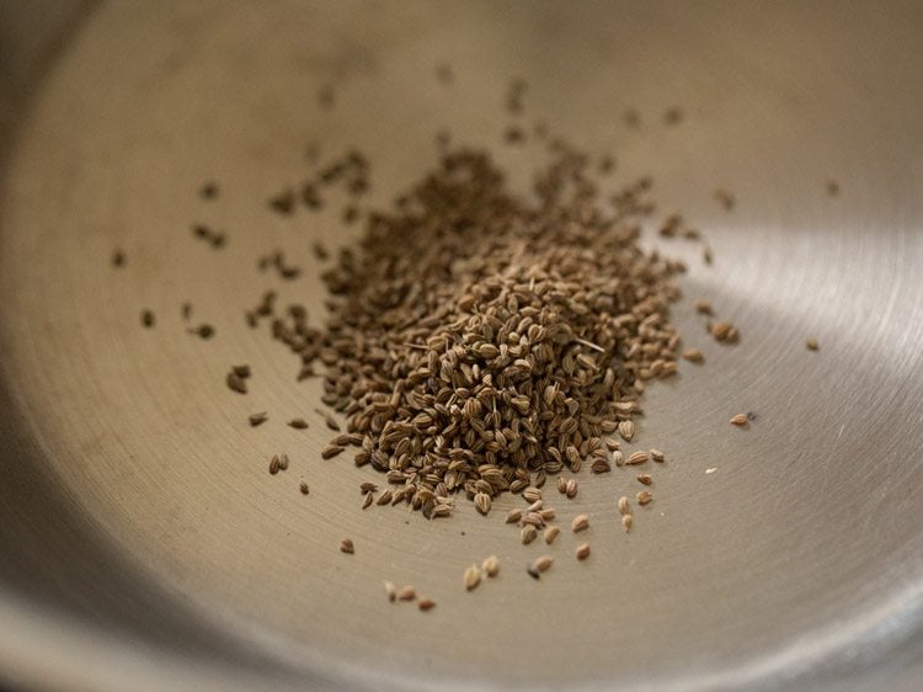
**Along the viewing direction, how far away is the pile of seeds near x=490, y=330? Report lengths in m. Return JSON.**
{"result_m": 0.141}

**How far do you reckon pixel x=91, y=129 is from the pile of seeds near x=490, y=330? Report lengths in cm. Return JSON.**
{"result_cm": 5.4}

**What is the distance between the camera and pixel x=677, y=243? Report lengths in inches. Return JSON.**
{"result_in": 6.2}

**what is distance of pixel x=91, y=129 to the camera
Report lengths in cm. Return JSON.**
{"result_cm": 15.9}

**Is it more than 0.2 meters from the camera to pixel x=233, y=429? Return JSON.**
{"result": false}

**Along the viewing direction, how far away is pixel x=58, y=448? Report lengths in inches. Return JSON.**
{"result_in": 5.5}

